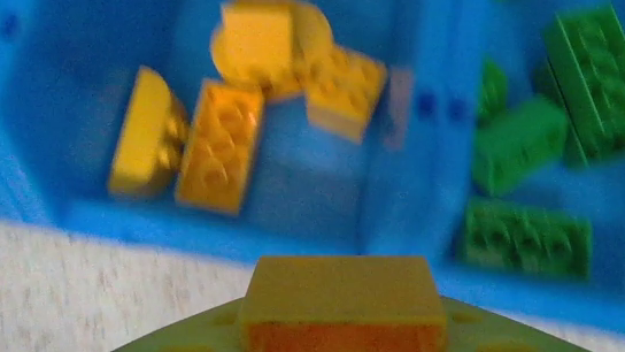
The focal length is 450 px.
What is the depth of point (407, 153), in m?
0.144
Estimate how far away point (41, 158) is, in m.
0.167
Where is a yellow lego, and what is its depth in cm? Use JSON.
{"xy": [147, 158], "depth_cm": 21.7}
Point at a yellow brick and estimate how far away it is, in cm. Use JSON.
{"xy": [229, 114], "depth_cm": 23.5}
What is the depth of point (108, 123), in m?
0.210
